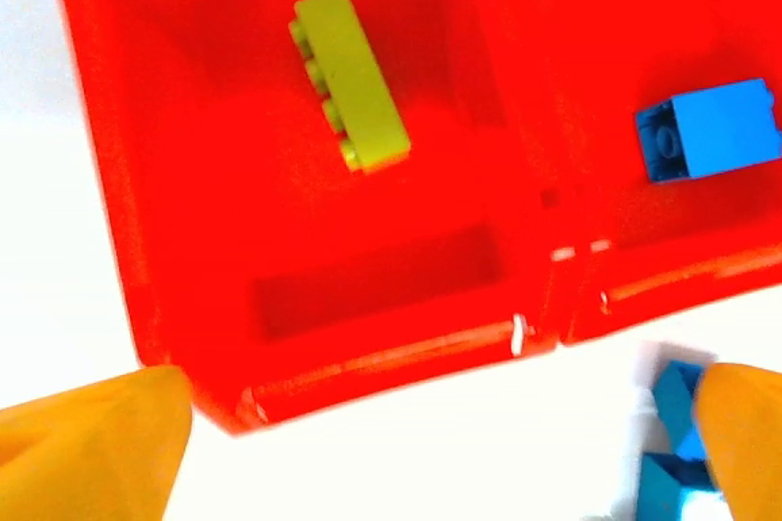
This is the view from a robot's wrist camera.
A mislabeled point sits on the big blue brick at pixel (698, 134) although it was supposed to mark the studs-up green brick at pixel (344, 73). Is the mistake an offset to the left or right?
Answer:
right
With zero at the image's left edge, would a horizontal ruler reading at the big blue brick at pixel (698, 134) exceed one at the studs-up green brick at pixel (344, 73)?
Answer:
yes
